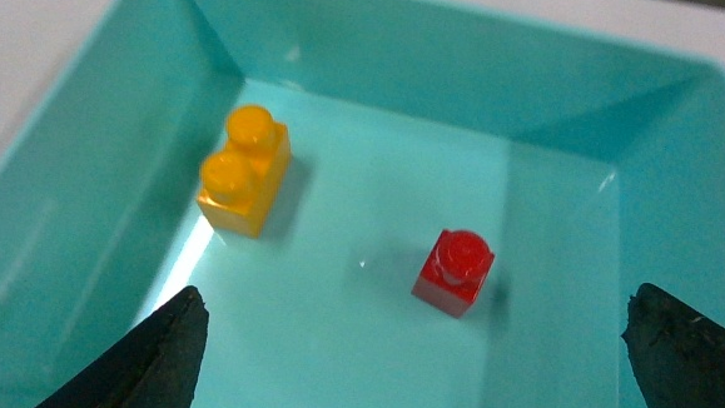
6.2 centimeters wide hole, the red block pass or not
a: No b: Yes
b
